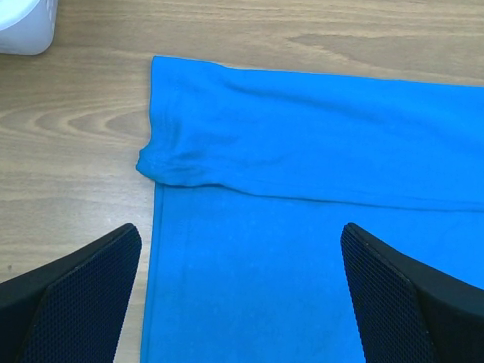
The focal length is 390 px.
> lateral delta fingertips to the white basket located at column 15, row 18
Answer in a sentence.
Measured left/right from the fingertips, the white basket sits 11.2 cm left.
> what's the side-to-side gap from the fingers to the blue cloth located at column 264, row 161
Answer in a sentence.
In the left-right direction, the blue cloth is displaced from the claw by 1.4 cm right.
> What's the depth to the blue cloth? Answer in a sentence.
The picture puts the blue cloth at a depth of 30.0 cm.
